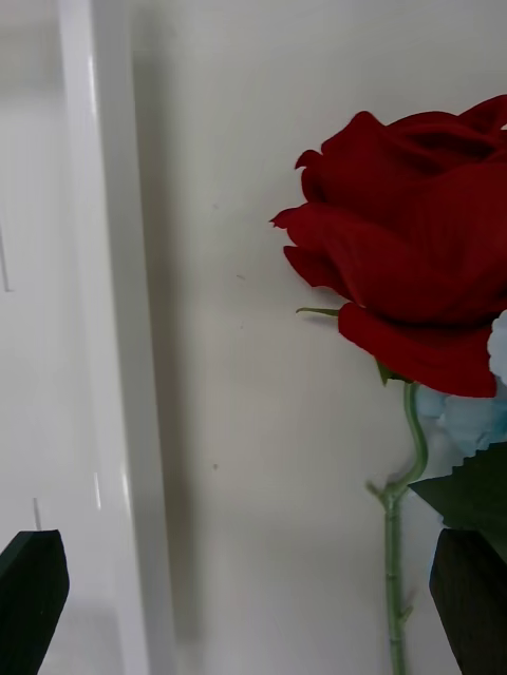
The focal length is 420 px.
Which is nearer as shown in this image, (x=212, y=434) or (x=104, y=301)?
(x=104, y=301)

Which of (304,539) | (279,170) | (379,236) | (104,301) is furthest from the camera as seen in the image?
(304,539)

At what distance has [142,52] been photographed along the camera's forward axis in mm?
170

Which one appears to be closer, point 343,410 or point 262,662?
point 343,410

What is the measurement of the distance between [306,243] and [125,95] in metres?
0.084

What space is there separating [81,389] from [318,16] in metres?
0.188

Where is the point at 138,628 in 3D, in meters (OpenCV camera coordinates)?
(-0.046, 0.120, 0.169)

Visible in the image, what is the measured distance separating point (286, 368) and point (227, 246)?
0.058 metres

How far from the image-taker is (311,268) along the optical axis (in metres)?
0.152

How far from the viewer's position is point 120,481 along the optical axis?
157mm

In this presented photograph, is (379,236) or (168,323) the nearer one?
(379,236)

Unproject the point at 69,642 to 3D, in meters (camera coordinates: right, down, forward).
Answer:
(-0.103, 0.174, 0.232)

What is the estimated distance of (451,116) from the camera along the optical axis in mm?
144

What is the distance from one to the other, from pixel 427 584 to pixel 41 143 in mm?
265

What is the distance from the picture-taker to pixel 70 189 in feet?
0.610

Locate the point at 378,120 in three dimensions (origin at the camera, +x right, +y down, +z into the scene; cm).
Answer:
(4.8, -8.2, 15.6)

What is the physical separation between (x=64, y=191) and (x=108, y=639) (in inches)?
9.37

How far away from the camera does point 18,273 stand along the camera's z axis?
0.199 metres

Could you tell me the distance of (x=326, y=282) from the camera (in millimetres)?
150

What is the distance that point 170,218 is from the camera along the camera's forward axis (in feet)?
0.589

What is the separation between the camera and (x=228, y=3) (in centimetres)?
16.0

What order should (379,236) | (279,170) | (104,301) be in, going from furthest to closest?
(279,170)
(104,301)
(379,236)

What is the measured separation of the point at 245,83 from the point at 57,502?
8.66 inches
